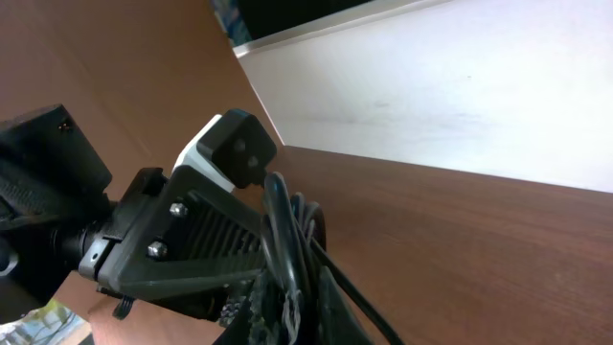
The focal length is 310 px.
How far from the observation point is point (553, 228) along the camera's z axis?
19.86 inches

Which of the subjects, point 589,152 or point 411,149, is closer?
point 589,152

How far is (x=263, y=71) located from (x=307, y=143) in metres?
0.280

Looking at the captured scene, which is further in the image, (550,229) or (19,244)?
(550,229)

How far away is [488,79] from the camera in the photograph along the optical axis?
0.535m

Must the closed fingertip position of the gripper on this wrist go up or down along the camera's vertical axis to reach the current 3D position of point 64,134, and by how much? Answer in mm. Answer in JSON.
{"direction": "up", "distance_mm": 58}

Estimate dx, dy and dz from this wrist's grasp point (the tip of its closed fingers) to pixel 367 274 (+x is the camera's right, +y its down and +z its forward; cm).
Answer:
(11.9, 15.9, 48.9)

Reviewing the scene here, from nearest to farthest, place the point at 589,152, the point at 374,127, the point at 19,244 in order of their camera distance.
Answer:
the point at 19,244, the point at 589,152, the point at 374,127

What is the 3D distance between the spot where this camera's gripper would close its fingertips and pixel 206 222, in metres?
0.079

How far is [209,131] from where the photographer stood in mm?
216

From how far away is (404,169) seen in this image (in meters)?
0.790

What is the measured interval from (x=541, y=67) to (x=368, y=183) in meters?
0.432

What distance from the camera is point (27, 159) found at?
17.6 centimetres

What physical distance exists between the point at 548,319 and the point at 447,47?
446 millimetres

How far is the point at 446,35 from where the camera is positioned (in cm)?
53.8

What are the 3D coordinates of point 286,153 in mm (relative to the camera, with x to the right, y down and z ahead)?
(-63, -64, 1149)

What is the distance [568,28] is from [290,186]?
27.94 inches

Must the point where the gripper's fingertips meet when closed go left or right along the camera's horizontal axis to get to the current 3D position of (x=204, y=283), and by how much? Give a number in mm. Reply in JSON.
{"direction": "left", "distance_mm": 43}

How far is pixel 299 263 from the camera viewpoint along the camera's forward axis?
0.266 ft

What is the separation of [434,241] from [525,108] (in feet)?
0.912

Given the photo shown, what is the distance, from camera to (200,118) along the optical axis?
3.248 feet

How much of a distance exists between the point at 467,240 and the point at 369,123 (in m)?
0.380

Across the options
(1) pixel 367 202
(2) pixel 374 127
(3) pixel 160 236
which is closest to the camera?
(3) pixel 160 236

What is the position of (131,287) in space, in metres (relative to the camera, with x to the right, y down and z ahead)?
(-0.075, 0.050, 0.134)

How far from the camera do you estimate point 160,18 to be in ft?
2.810

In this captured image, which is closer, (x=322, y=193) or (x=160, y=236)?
(x=160, y=236)

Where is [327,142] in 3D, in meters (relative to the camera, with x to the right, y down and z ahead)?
(0.074, -0.093, 1.008)
